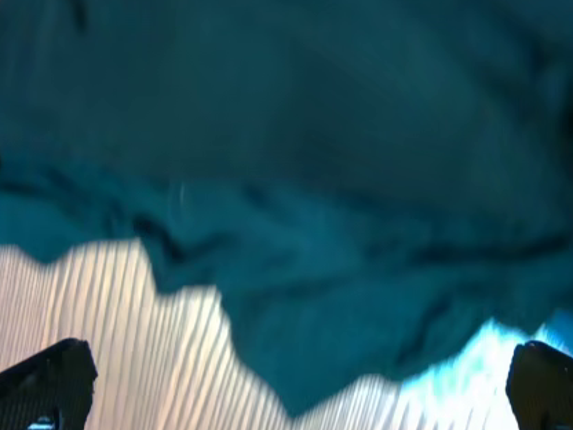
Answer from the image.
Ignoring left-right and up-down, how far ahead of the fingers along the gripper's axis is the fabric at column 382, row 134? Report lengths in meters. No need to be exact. 0.22m
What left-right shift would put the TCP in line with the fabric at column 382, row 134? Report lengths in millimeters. right by 54mm
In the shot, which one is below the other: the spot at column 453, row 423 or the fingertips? the spot at column 453, row 423
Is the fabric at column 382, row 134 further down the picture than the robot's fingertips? no
